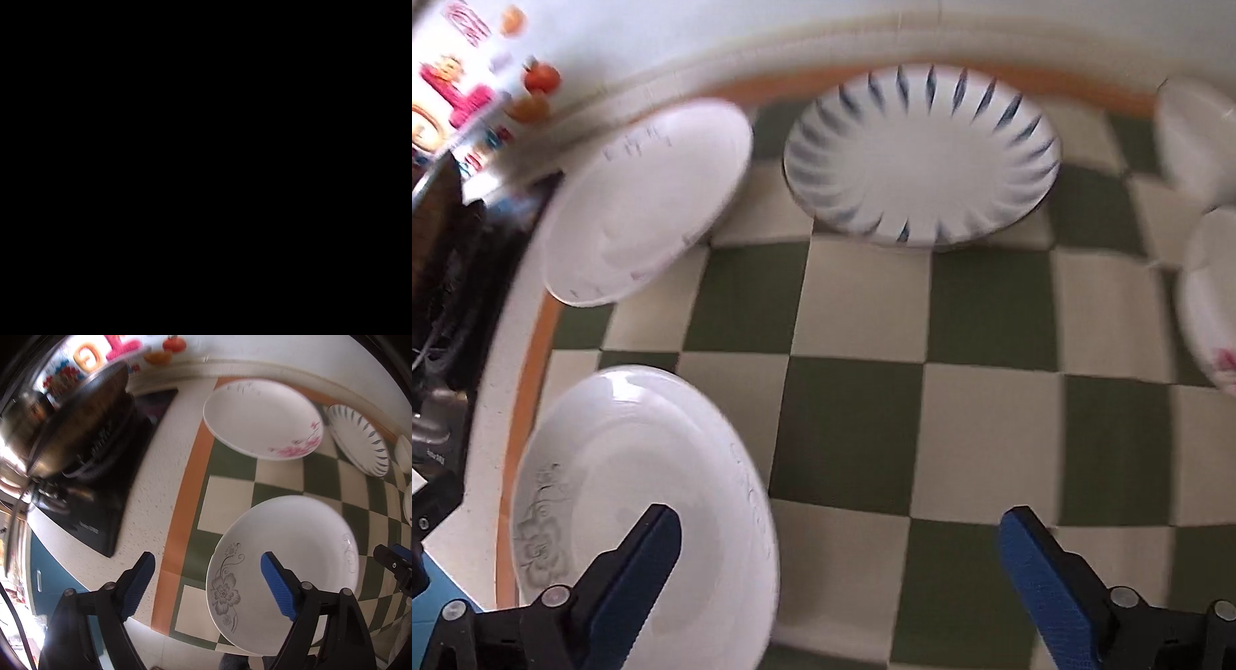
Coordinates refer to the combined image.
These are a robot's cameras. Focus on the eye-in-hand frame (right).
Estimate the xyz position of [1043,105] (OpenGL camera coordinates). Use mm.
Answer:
(175, 197, -267)

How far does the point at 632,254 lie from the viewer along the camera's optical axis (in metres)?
0.298

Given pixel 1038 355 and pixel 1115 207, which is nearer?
pixel 1038 355

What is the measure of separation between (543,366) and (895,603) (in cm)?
30.9

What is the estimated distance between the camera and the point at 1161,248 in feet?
0.649

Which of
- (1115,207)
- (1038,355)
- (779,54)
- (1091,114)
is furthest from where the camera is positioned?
(779,54)

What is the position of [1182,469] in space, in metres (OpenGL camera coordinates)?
(0.190, -0.063, -0.147)

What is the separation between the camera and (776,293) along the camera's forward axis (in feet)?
0.804

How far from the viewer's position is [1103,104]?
25.7 cm

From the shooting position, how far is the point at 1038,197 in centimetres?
20.5

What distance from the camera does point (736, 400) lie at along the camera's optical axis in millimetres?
223

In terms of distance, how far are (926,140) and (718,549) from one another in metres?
0.294

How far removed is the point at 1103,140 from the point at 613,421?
0.407 m

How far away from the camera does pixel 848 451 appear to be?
0.197m

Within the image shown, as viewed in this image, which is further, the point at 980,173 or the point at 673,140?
the point at 673,140

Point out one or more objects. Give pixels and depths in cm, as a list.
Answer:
- green checked cloth [988, 435]: 18.4 cm
- blue-rayed plate [922, 147]: 26.8 cm

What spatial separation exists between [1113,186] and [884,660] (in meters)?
0.324

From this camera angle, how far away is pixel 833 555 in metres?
0.178
